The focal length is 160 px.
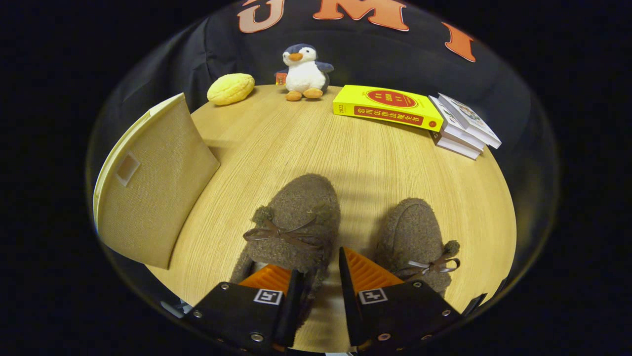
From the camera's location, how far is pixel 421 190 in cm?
23.5

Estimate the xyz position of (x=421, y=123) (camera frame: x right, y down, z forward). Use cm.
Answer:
(22.9, -16.0, 29.4)

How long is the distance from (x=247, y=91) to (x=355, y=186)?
507mm

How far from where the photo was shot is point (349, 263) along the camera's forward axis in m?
0.11

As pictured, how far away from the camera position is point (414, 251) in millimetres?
122

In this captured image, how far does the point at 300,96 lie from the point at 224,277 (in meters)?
0.51

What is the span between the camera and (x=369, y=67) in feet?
1.45

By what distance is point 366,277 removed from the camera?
91 millimetres

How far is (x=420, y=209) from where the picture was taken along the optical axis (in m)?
0.16

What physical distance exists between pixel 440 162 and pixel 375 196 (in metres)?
0.19

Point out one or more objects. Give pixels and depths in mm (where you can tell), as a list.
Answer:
- thick yellow book (388, 106): 300 mm
- round wooden table (356, 153): 284 mm
- beige fabric storage box (148, 188)
- yellow bread-shaped toy (230, 89): 369 mm
- plush penguin (304, 72): 351 mm

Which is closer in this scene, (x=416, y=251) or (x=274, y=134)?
(x=416, y=251)

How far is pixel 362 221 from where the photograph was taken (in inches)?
8.35

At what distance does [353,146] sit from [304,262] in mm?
249

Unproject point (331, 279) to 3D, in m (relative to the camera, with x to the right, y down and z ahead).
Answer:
(0.012, 0.129, 0.162)

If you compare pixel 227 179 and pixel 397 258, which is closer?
pixel 397 258

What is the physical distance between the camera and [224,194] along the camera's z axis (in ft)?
0.78

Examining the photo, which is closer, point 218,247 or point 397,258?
point 397,258
